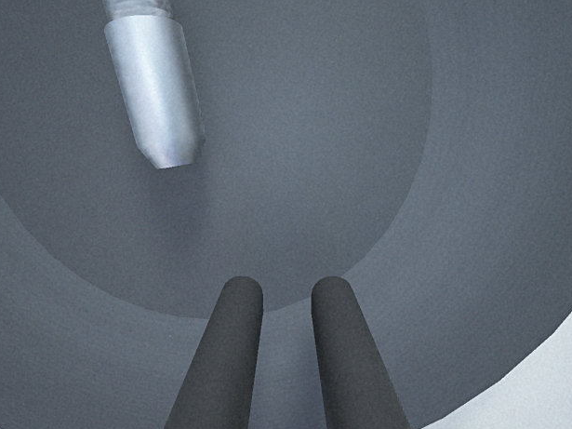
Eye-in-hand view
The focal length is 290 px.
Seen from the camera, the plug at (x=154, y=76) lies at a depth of 7.4 cm.
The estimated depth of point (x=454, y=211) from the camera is 9.9 cm.
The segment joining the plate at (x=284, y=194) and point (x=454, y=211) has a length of 5.9 cm.
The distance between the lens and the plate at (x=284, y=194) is 10.2 cm.
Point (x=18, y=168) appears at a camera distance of 10.0 cm.
